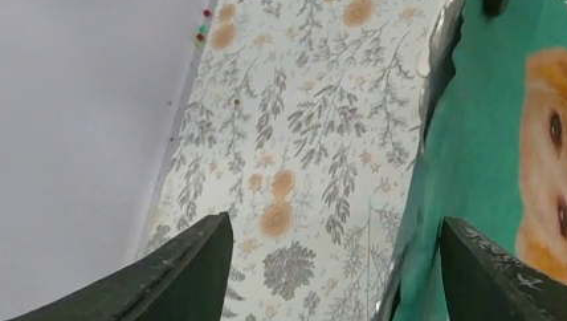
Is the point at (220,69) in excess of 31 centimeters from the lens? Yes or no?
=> Yes.
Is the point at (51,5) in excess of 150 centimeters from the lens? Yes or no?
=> No.
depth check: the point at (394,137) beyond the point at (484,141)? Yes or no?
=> Yes.
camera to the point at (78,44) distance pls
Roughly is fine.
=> The point at (78,44) sits about 68 centimeters away.
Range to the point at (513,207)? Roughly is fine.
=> I'd estimate 18 centimeters.
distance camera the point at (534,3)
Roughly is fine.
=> The camera is 20 centimeters from the point at (534,3).
